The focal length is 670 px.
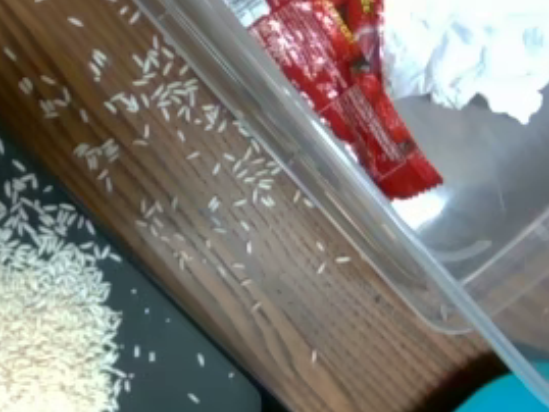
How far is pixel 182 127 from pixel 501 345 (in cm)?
15.4

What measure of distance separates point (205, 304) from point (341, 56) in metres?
0.126

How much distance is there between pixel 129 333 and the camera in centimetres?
29.8

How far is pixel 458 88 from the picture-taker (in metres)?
0.272

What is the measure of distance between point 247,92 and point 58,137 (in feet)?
0.281

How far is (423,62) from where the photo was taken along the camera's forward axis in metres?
0.269

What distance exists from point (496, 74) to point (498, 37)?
0.044 ft

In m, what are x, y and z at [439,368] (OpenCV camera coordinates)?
(0.079, 0.080, 0.340)

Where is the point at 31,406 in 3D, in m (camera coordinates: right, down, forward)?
(-0.112, 0.093, 0.290)

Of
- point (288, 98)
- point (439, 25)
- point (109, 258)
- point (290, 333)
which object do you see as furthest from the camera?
point (290, 333)

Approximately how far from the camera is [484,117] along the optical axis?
321 millimetres

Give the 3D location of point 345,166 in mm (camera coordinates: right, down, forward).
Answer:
(20, -12, 207)

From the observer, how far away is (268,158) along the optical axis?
0.995ft

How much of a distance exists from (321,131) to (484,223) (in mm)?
151

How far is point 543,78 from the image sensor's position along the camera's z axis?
27.0cm

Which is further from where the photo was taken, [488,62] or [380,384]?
[380,384]

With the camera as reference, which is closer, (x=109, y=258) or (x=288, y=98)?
(x=288, y=98)

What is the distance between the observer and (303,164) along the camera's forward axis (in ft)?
1.001

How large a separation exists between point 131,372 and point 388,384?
126mm

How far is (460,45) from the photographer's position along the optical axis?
267mm

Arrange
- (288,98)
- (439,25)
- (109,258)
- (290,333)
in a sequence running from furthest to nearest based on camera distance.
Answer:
(290,333) > (109,258) > (439,25) > (288,98)

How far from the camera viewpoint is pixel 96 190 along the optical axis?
0.941 feet

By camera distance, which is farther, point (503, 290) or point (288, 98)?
point (503, 290)
